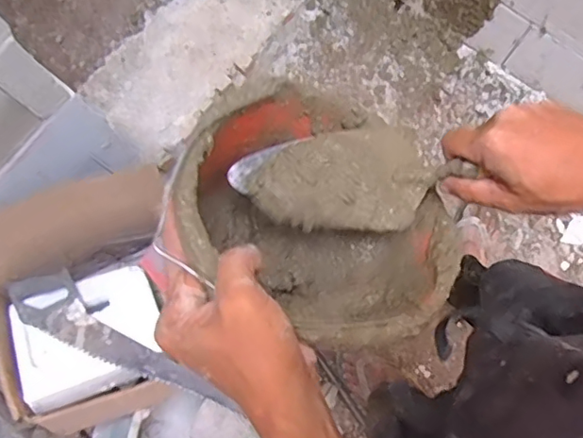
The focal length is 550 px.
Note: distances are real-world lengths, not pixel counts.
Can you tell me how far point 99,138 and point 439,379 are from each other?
92.5cm

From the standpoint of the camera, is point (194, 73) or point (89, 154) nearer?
point (89, 154)

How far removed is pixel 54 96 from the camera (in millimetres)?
908

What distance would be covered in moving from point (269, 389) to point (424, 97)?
1.21 meters

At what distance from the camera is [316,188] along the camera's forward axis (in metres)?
0.44

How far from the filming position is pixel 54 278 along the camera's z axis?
1060mm

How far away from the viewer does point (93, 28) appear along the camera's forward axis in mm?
1622

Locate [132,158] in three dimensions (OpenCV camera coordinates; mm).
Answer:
(-346, -132, 1203)

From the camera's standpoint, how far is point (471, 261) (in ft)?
3.92

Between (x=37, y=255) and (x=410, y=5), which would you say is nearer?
(x=37, y=255)

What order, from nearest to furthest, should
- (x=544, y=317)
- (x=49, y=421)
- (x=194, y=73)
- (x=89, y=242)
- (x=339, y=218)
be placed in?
(x=339, y=218) < (x=544, y=317) < (x=49, y=421) < (x=89, y=242) < (x=194, y=73)

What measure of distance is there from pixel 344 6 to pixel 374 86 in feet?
0.80

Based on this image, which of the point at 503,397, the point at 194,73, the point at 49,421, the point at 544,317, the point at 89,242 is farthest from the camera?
the point at 194,73

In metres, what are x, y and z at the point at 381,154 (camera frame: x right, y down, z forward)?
(0.078, -0.056, 0.476)

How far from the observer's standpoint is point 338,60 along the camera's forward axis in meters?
1.47

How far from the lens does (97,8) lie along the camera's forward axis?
5.398 feet

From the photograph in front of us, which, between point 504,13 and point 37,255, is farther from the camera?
point 504,13

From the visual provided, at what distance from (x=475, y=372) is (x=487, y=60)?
108.3 cm

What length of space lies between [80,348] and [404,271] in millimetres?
710

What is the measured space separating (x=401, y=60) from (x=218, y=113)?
111.7 cm

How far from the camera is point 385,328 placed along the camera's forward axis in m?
0.38

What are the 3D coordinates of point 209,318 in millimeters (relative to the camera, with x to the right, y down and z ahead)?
(-48, 58, 323)

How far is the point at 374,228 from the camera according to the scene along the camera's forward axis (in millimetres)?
457
